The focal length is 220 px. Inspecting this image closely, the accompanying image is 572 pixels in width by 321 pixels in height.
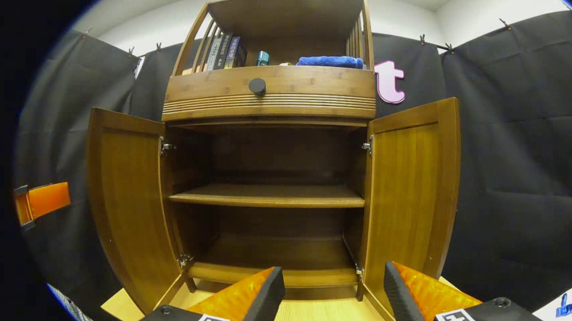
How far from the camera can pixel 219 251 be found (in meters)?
0.741

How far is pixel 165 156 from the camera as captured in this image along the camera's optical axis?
549 millimetres

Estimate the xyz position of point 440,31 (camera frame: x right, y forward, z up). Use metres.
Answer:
(1.192, 1.128, 1.303)

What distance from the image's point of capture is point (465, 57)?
0.819 m

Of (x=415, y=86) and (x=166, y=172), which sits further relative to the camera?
(x=415, y=86)

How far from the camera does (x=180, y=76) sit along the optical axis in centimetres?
52.3

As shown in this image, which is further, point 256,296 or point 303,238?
point 303,238

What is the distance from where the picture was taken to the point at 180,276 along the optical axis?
52.9 centimetres

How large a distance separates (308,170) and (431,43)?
1.352 m

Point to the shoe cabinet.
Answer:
(273, 191)

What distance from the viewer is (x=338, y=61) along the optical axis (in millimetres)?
531

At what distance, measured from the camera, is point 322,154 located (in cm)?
85.7

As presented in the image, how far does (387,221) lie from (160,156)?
0.605 meters

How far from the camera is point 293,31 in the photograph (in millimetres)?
790

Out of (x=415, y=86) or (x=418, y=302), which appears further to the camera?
(x=415, y=86)

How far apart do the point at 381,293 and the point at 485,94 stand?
1.190 m

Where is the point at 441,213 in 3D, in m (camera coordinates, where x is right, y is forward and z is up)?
(0.210, 0.226, -0.080)

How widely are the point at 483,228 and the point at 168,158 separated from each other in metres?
1.352
